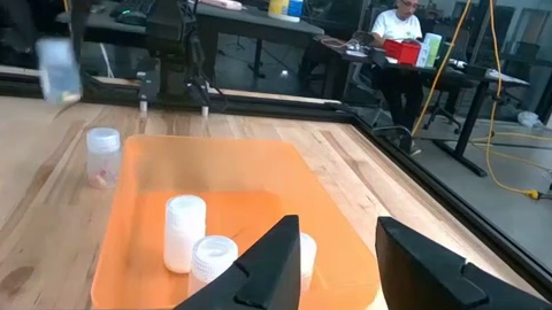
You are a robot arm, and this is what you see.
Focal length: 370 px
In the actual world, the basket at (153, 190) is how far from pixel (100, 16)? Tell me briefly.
The Euclidean distance from the basket at (153, 190) to pixel (100, 16) measures 1005 mm.

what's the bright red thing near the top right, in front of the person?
it's a red box or container sitting on the desk.

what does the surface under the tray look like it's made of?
light wood planks

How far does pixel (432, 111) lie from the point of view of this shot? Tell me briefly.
Pixel (432, 111) has a depth from the camera of 3528 mm.

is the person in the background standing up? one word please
no

